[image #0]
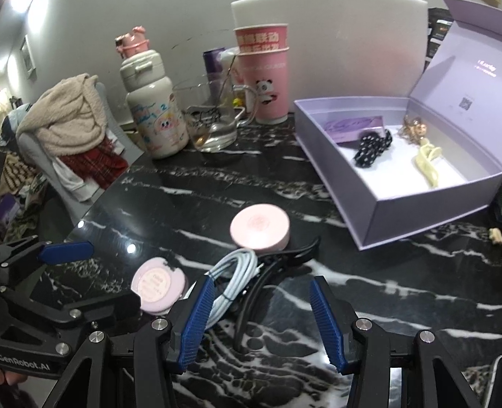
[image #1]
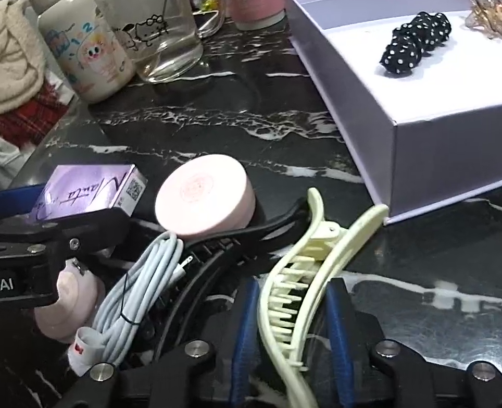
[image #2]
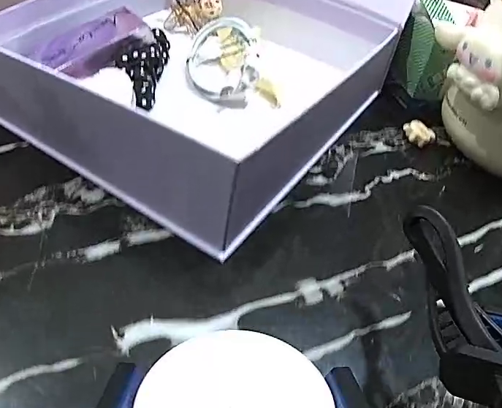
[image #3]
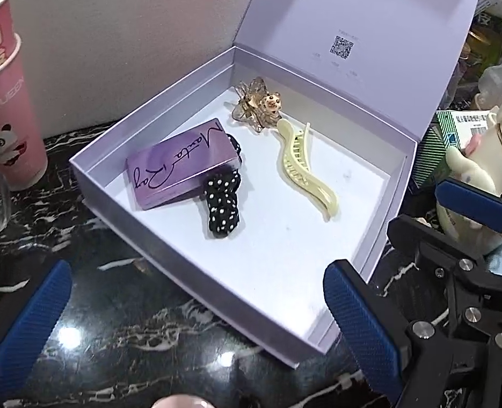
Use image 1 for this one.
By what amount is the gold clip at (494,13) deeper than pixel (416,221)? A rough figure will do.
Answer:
2 inches
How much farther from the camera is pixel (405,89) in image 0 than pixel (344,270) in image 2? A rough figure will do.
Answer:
3 inches
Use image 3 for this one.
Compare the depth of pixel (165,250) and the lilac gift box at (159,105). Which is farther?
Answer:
the lilac gift box at (159,105)
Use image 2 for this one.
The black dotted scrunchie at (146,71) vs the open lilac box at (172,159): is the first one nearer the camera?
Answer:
no
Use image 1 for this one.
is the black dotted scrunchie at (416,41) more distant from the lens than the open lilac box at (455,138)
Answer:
yes
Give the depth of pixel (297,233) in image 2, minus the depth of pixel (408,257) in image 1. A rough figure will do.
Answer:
4 inches
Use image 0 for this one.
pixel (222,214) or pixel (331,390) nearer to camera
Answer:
pixel (331,390)
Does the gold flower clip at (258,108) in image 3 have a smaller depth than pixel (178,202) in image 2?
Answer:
no
